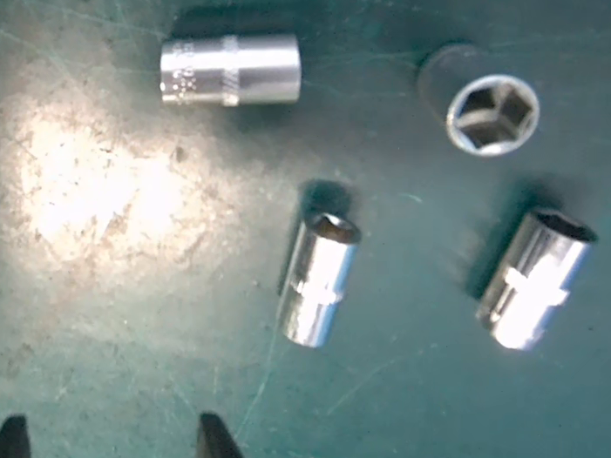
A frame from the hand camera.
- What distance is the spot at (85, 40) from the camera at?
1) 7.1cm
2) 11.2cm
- 2
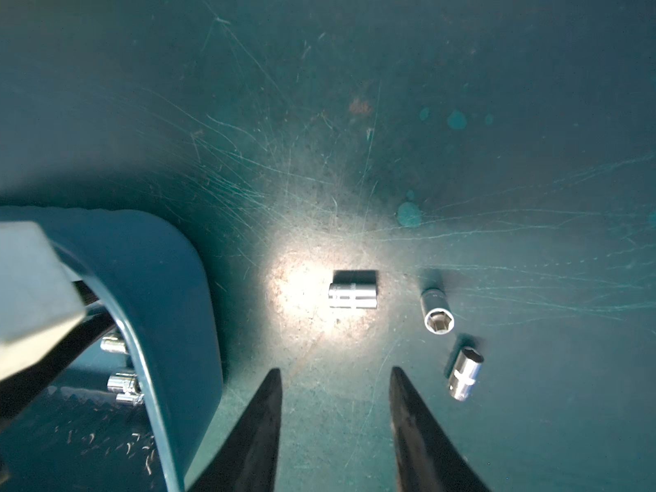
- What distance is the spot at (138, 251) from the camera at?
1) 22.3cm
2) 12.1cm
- 2
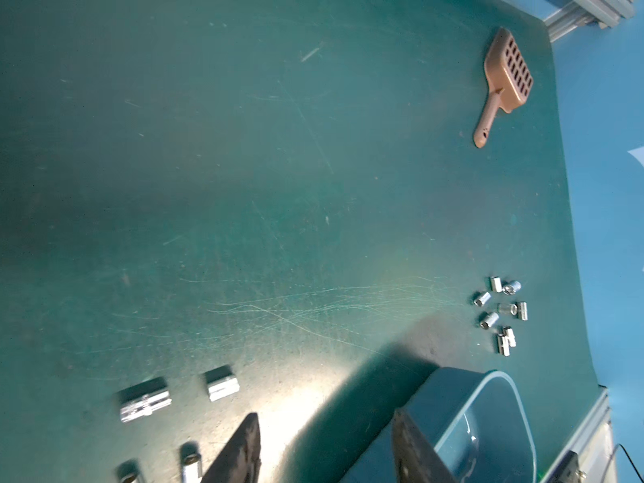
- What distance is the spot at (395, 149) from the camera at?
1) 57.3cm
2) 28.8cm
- 2
